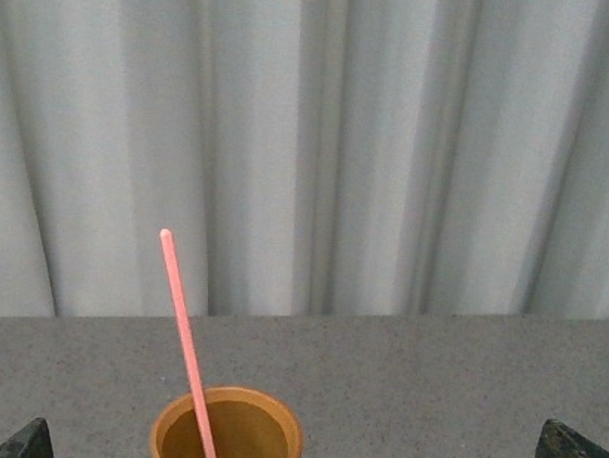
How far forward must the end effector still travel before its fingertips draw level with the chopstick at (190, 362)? The chopstick at (190, 362): 197 millimeters.
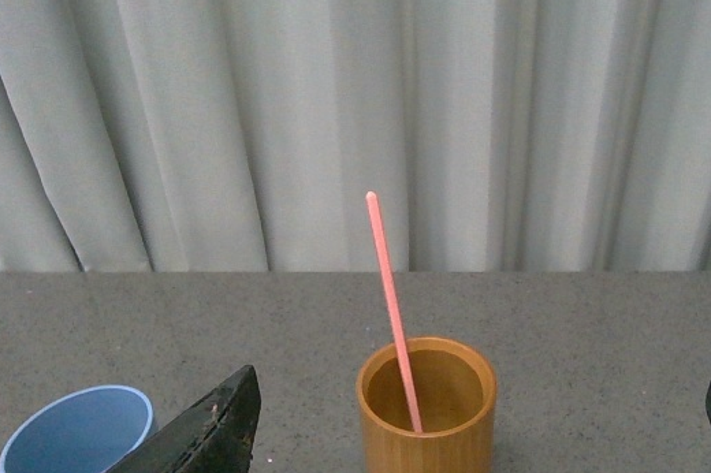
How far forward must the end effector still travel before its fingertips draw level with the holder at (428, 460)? The holder at (428, 460): 119 millimeters.
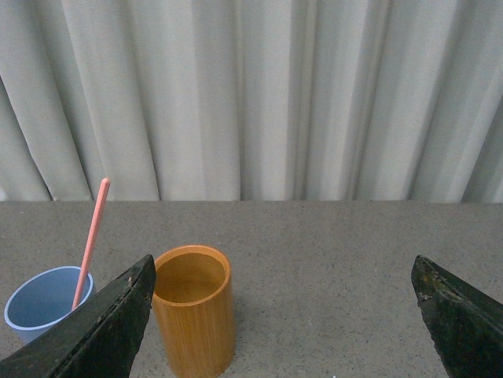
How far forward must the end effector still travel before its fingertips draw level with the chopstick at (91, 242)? The chopstick at (91, 242): 167 millimeters.
